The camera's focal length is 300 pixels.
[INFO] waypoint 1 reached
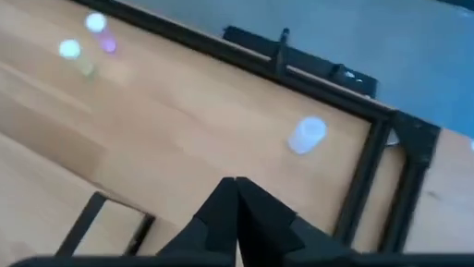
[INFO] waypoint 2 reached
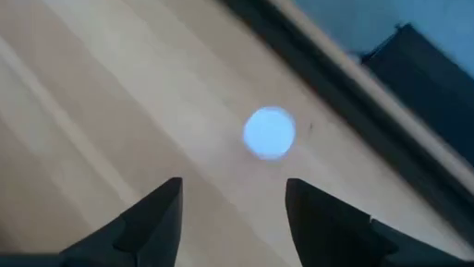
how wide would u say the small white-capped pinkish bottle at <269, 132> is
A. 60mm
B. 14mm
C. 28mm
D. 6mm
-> C.
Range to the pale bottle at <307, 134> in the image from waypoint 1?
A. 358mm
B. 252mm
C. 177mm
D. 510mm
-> A.
